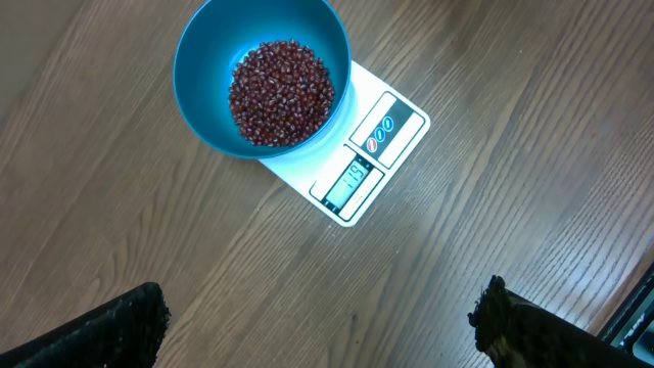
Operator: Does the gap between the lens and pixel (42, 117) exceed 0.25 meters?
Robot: Yes.
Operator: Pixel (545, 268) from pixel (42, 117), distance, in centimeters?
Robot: ~65.2 centimeters
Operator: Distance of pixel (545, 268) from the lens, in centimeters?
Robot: The camera is 34.4 centimeters from pixel (545, 268).
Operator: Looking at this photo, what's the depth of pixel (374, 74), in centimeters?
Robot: Roughly 38.4 centimeters from the viewpoint.
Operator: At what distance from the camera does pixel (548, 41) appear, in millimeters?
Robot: Its depth is about 358 millimeters.
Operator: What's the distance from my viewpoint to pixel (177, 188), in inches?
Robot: Depth: 16.2 inches.
